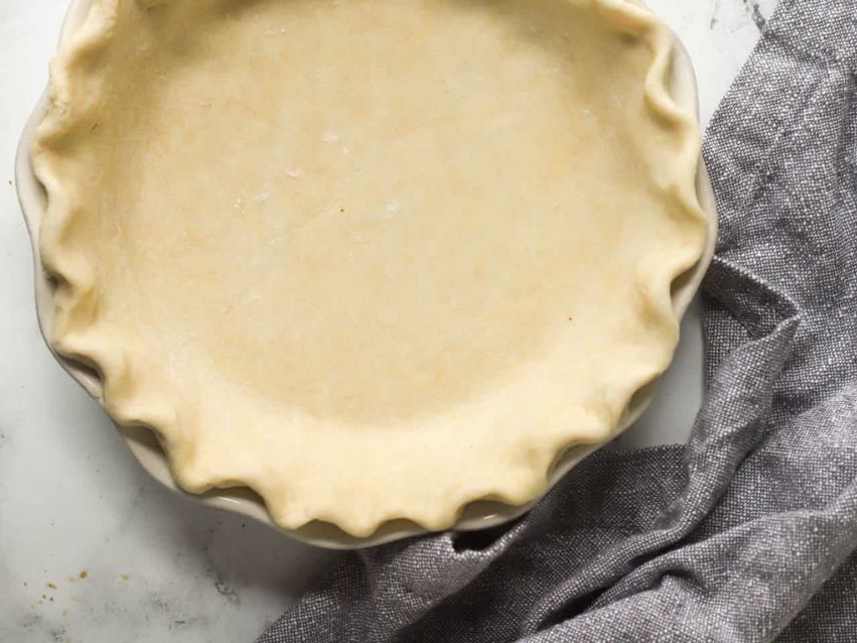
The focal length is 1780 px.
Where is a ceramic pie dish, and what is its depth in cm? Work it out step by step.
Pixel: (366, 198)
Endpoints: (51, 81), (680, 313)
Size in pixels = sqrt((680 - 51)^2 + (313 - 81)^2) = 670 px
True size ≈ 26.2 cm
Depth = focal length * true size / size in pixels = 1780 * 26.2 / 670 = 69.6 cm
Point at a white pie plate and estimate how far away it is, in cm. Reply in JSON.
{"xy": [243, 495], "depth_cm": 68.0}
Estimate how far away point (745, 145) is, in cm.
71.5
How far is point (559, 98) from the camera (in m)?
0.703
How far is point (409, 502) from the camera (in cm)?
67.7
